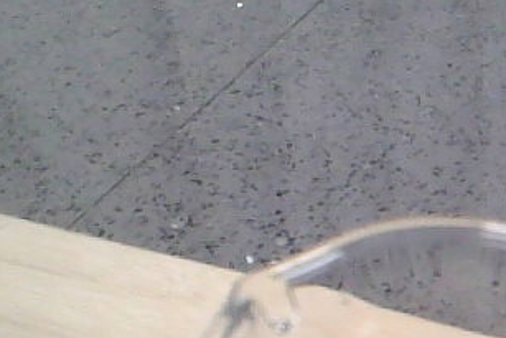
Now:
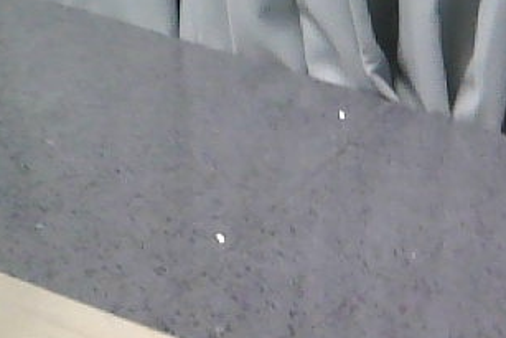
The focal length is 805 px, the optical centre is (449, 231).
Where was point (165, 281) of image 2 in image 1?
[101, 170]
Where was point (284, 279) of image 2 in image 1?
[267, 150]
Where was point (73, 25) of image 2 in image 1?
out of view
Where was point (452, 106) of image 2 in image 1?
out of view
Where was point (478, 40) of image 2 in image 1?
out of view
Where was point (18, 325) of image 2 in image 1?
out of view
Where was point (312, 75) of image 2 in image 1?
out of view
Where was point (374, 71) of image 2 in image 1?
out of view
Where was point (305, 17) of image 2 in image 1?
out of view
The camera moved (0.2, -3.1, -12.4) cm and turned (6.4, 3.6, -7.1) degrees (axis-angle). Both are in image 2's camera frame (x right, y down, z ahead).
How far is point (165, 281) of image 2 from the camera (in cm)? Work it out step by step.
In image 1: (101, 170)
Lens distortion: small
Without the rotation = (101, 170) rotated by (-6.4, -3.6, 7.1) degrees = (46, 213)
Disparity in x = 46 - 165 = -119 px
Pixels from centre = 46 - 449 = -403 px
Depth = (focal length · move right - pixels from centre · move ahead) / disparity = (805 · 0.2 - (-403) · (-12.4)) / (-119) = (161 - 4997.2) / (-119) = -4836.2 / (-119) = 40.6 cm
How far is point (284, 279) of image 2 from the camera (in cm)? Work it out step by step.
In image 1: (267, 150)
Lens distortion: small
Without the rotation = (267, 150) rotated by (-6.4, -3.6, 7.1) degrees = (220, 214)
Disparity in y = 214 - 279 = -65 px
Pixels from centre = 214 - 231 = -17 px
Depth = (focal length · move down - pixels from centre · move ahead) / disparity = (805 · (-3.1) - (-17) · (-12.4)) / (-65) = (-2495.5 - 210.8) / (-65) = -2706.3 / (-65) = 41.6 cm
